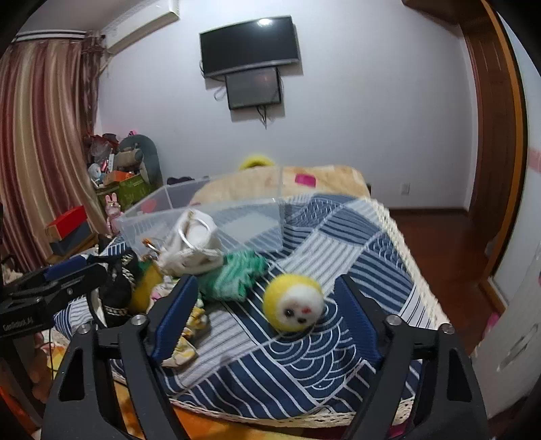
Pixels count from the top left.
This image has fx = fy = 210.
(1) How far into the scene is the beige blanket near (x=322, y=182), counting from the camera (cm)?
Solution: ~79.5 cm
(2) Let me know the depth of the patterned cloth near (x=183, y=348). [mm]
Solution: ~134 mm
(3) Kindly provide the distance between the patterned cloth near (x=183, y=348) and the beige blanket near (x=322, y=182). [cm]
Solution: ~76.8 cm
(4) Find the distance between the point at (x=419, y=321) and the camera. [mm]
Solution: ~126 mm
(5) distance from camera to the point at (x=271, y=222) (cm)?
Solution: ~24.4 cm
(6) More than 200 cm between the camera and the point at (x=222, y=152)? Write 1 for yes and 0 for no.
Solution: 0
